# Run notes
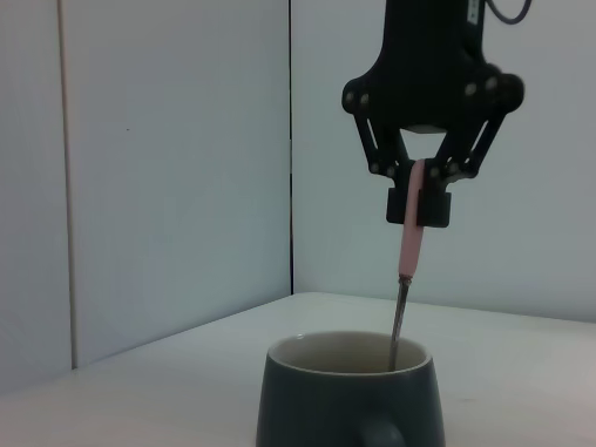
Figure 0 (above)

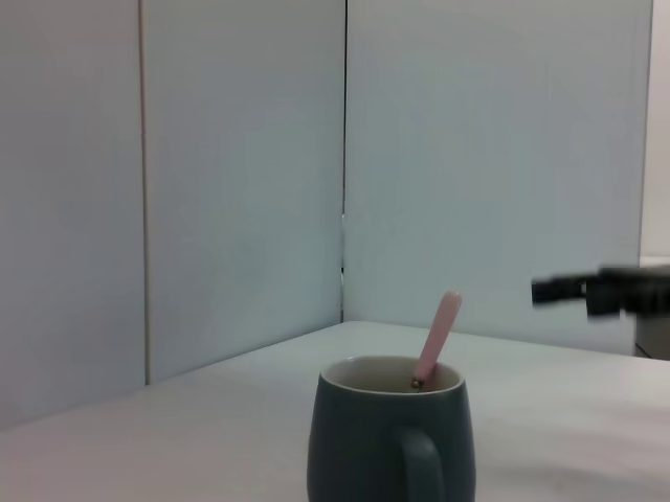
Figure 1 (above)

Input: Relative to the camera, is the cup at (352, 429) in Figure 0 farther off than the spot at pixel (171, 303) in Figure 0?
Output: No.
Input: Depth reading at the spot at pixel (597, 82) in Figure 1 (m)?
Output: 0.777 m.
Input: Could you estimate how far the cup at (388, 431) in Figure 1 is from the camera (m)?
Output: 0.298 m.
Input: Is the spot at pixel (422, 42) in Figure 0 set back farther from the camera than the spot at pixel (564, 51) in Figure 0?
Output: No.
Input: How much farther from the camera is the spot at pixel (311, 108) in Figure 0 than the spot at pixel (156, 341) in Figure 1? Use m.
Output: 0.291 m.
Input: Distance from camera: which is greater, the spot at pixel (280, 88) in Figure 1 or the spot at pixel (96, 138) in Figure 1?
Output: The spot at pixel (280, 88) in Figure 1.
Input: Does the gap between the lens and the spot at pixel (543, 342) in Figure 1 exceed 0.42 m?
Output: Yes.
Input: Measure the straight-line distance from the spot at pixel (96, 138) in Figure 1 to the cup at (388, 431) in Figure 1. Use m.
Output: 0.402 m.
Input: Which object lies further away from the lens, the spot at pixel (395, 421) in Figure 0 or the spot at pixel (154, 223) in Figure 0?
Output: The spot at pixel (154, 223) in Figure 0.
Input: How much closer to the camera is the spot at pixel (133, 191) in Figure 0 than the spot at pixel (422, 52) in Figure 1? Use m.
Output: 0.195 m.
